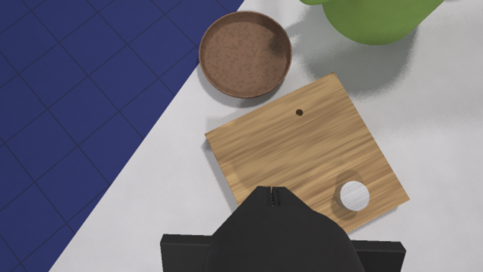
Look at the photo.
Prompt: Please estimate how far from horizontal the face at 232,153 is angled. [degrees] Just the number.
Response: 0

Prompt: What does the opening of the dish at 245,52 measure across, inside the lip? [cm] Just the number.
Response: 7.3

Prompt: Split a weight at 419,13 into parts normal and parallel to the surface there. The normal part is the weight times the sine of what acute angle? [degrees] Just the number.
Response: 1

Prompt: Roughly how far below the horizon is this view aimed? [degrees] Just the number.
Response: 79

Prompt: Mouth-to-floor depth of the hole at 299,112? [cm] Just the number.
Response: 0.5

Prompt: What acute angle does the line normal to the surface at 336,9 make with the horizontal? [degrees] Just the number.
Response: 1

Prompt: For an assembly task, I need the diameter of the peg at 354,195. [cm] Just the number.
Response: 2.0

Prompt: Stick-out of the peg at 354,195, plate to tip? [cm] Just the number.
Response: 1.3

